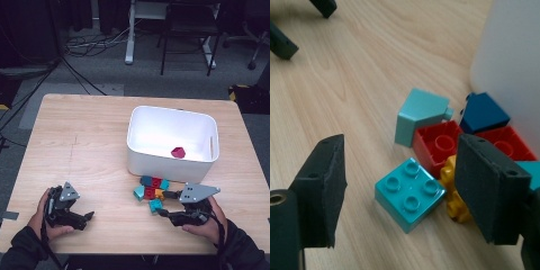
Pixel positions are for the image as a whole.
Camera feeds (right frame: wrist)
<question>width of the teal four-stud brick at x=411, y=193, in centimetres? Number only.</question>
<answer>3.4</answer>
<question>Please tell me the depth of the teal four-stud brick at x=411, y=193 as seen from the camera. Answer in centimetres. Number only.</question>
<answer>14.5</answer>
